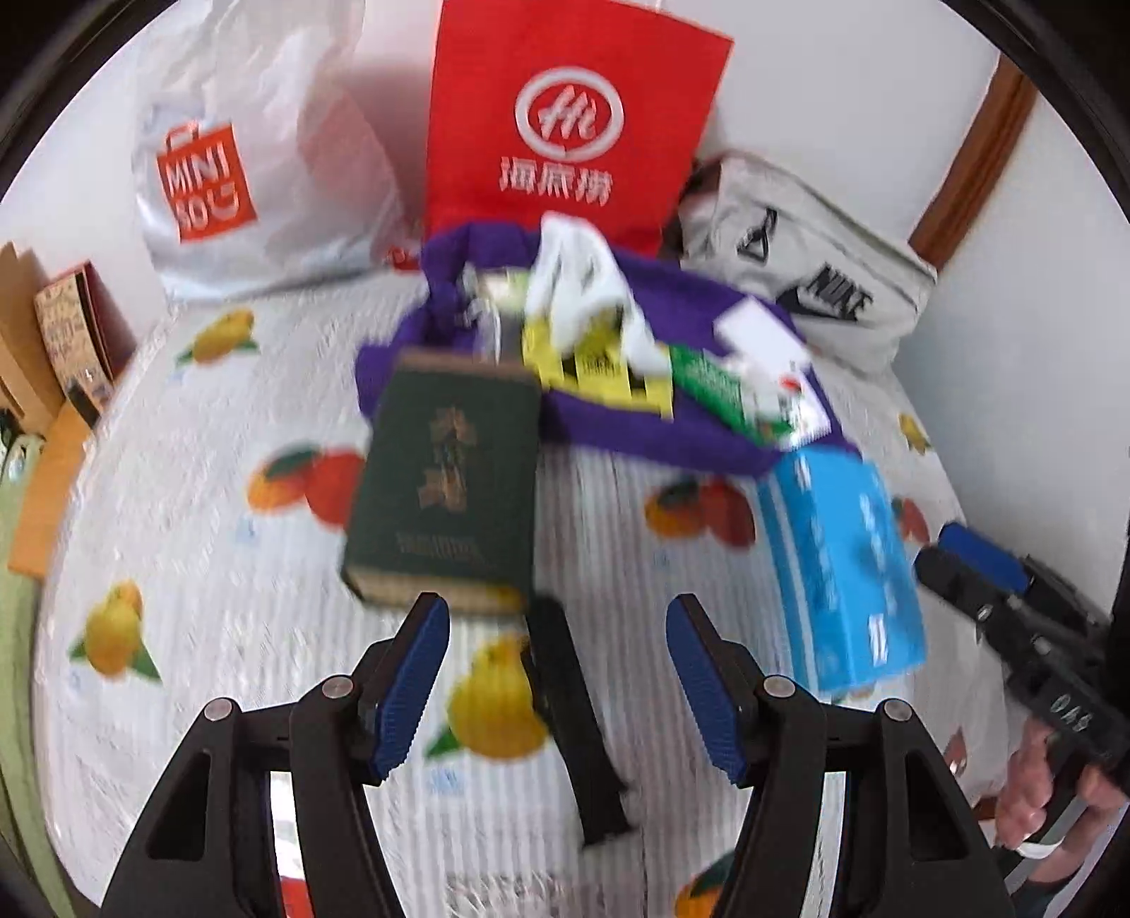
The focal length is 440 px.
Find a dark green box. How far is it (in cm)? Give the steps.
Pixel: (445, 488)
Endpoints: (361, 474), (535, 494)
Span in pixels = √((535 - 361)² + (494 - 474)²) = 175 px
Real span ≈ 7.5 cm
Distance from the camera = focal length · real span / span in pixels = 440 · 7.5 / 175 = 18.9 cm
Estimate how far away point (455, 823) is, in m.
0.15
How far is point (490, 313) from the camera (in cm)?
28.0
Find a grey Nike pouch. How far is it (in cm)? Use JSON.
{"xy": [806, 276], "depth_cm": 35.3}
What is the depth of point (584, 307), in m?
0.23
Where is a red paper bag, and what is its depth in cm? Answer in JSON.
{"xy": [566, 121], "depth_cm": 25.3}
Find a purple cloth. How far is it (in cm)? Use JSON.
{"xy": [636, 424], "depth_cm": 25.5}
